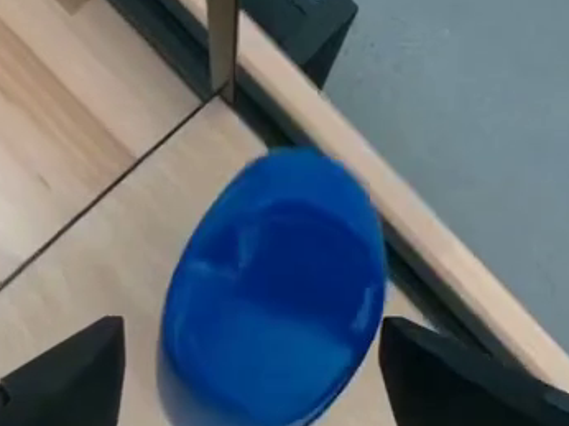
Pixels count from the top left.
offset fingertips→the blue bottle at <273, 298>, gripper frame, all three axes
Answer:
0.2cm to the right, 1.3cm up, 0.8cm back
